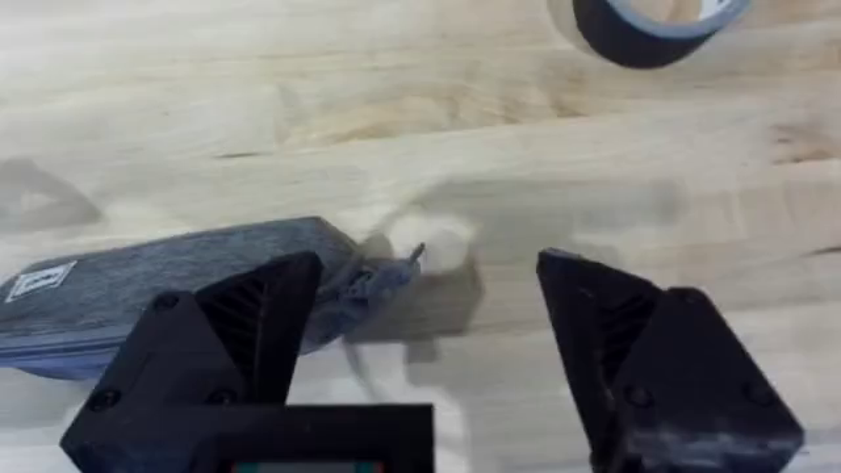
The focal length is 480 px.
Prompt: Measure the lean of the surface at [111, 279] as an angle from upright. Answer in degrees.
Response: 34 degrees

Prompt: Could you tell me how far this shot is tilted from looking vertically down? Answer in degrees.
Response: 3 degrees

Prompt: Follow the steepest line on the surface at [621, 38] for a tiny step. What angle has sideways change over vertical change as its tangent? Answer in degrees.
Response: 0 degrees

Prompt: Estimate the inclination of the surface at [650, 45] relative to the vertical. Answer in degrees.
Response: 2 degrees

